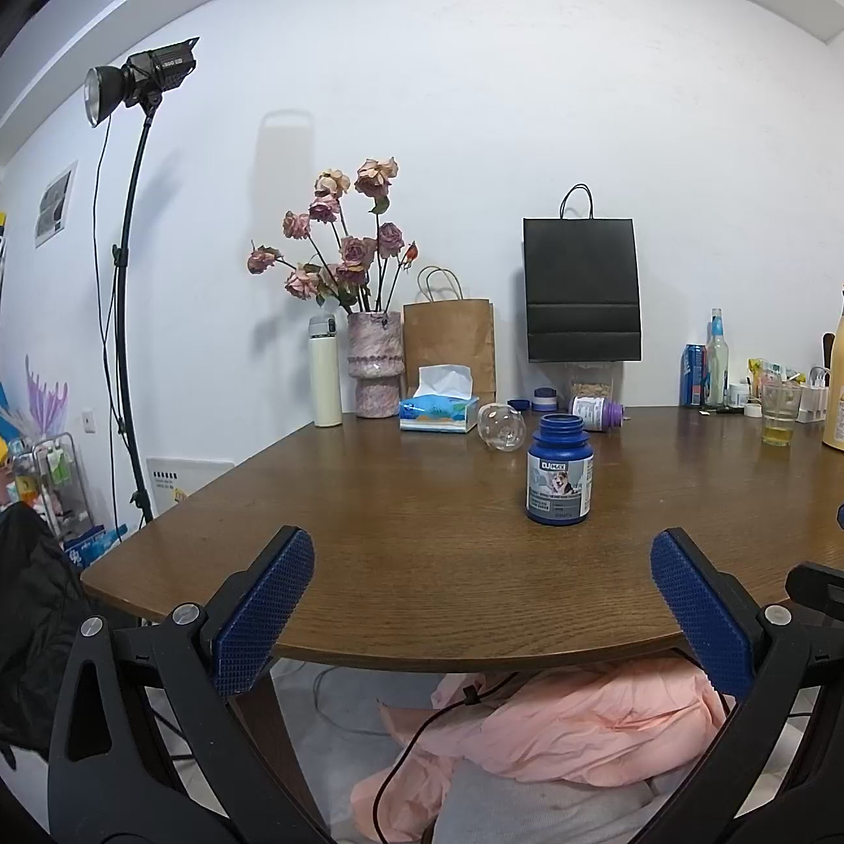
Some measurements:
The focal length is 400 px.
Q1. Sorting the image centre and the blue open bottle seen at (559,479) by x descending, which comes first, the object or the centre?
A1. the object

Q2. Does dragging the blue open bottle seen at (559,479) leftward take it away from the middle of the image?
A2. no

Q3. Would the purple bottle seen at (596,414) need a longer hook than the blue open bottle seen at (559,479) to pull it in to the camera?
A3. yes

Q4. Assuming the purple bottle seen at (596,414) and the blue open bottle seen at (559,479) were identical in real size, which would cover fewer pixels, the blue open bottle seen at (559,479) or the purple bottle seen at (596,414)?
A4. the purple bottle

